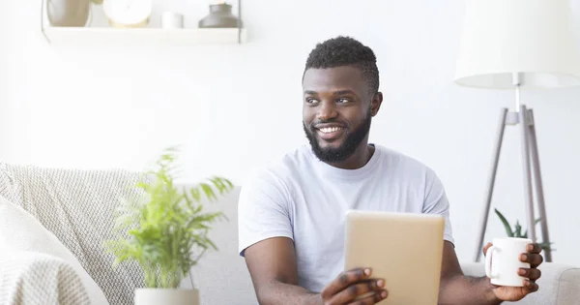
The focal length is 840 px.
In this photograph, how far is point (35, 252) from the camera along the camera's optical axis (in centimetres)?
157

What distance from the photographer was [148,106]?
3373 mm

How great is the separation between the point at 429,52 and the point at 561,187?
0.79 metres

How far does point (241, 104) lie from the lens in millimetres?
3406

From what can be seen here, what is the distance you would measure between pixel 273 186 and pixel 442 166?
1.55 metres

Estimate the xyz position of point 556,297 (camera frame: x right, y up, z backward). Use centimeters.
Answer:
(67, -36, -210)

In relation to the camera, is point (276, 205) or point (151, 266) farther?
point (276, 205)

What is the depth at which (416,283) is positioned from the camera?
5.24 feet

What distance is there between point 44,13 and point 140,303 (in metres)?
2.40

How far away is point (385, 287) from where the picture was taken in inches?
61.6

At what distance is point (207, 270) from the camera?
240 centimetres

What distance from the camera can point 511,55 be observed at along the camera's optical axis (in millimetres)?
2996

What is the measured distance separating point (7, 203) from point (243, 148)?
1545mm

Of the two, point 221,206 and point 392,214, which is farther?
point 221,206

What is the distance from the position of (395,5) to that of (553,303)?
1.70 meters

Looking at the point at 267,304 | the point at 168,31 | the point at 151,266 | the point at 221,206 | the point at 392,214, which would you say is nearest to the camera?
the point at 151,266

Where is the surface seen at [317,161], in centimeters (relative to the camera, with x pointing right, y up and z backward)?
(7, -2, -216)

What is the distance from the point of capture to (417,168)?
2205 millimetres

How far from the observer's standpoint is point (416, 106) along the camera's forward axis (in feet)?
11.4

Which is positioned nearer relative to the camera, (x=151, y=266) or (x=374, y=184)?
(x=151, y=266)

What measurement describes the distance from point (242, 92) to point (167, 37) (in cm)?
37

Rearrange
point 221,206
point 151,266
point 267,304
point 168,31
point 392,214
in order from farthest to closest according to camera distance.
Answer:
point 168,31, point 221,206, point 267,304, point 392,214, point 151,266

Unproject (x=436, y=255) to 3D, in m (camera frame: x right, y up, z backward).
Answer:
(0.28, -0.20, -1.60)
